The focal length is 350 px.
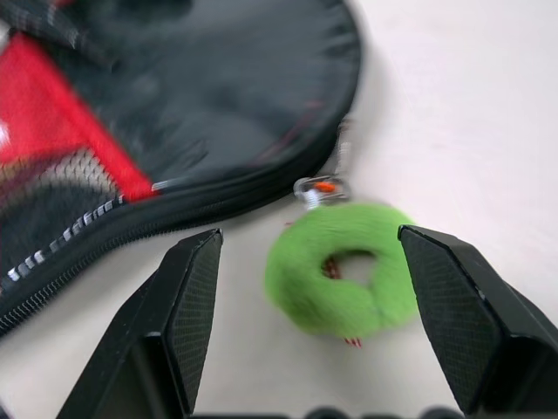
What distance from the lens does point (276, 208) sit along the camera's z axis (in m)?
0.165

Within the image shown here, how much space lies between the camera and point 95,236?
141 mm

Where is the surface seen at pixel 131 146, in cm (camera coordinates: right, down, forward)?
(-6.5, -2.9, 15.6)

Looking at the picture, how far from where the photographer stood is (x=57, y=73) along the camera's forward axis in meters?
0.168

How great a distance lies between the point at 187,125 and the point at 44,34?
92mm

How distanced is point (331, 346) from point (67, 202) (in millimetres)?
125

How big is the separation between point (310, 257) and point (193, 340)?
74mm

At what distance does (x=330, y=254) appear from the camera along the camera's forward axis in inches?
5.63

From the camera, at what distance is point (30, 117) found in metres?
0.158

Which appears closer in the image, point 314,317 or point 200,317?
point 200,317

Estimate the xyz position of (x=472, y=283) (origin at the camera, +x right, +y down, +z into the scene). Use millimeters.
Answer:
(39, 15, 68)

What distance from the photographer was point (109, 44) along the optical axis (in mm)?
184

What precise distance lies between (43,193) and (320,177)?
123 millimetres

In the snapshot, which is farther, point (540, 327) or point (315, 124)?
point (315, 124)

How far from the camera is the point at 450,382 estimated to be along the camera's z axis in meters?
0.077

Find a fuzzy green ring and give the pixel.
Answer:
(341, 269)

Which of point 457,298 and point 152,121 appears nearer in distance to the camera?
point 457,298

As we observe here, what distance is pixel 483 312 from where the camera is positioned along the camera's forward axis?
6.3cm
